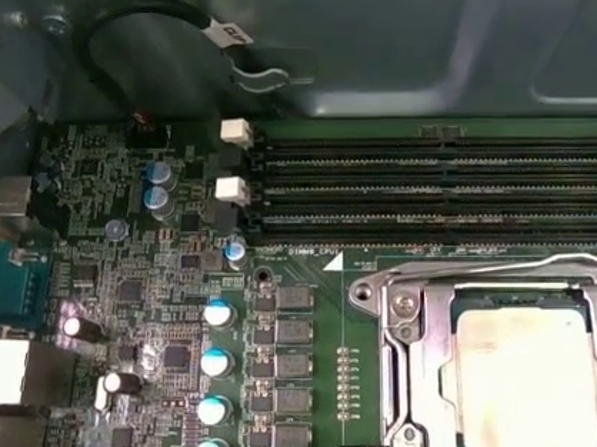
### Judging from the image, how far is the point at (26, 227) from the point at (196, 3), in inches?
Approximately 3.4 in

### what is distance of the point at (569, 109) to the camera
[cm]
Approximately 19.0 cm

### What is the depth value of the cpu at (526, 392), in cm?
Approximately 15.8 cm

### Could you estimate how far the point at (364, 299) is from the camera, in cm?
Approximately 17.9 cm

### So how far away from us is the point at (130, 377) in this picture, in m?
Approximately 0.170 m

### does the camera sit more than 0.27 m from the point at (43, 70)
Nope

